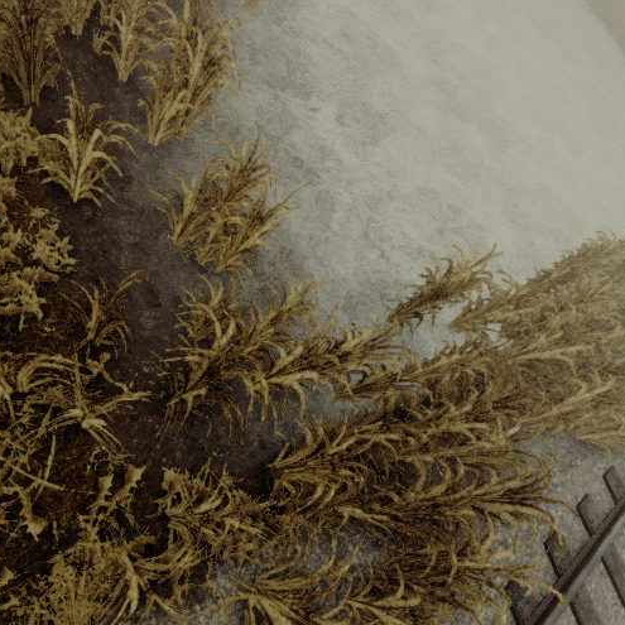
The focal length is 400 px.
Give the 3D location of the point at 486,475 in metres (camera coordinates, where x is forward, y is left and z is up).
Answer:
(5.30, -2.20, -2.02)

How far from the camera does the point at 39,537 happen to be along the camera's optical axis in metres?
3.68

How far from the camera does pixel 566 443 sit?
698cm

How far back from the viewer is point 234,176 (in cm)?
469

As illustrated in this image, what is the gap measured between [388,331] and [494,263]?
6033mm

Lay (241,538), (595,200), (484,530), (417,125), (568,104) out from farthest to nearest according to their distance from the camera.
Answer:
(568,104)
(595,200)
(417,125)
(484,530)
(241,538)

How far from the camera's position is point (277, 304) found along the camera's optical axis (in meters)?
5.73

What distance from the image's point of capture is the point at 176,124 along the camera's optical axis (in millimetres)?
5400

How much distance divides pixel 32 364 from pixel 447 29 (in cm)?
1481

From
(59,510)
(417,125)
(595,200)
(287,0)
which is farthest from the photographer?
(595,200)

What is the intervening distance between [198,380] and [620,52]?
1283 inches

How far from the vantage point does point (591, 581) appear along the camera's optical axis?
599cm

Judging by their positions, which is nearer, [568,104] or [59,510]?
[59,510]

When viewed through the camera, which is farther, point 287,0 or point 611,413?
point 287,0

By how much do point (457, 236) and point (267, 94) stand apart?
4.88m

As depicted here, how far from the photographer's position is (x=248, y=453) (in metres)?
4.85

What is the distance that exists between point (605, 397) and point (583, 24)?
27.2m

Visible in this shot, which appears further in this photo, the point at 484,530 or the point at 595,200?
the point at 595,200

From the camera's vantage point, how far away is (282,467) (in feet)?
15.3

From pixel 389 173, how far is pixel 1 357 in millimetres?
7094

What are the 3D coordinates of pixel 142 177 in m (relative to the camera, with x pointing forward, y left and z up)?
(5.25, 2.28, 1.82)

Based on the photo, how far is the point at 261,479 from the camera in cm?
479

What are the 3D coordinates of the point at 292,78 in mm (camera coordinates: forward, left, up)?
(7531, 394, 4575)
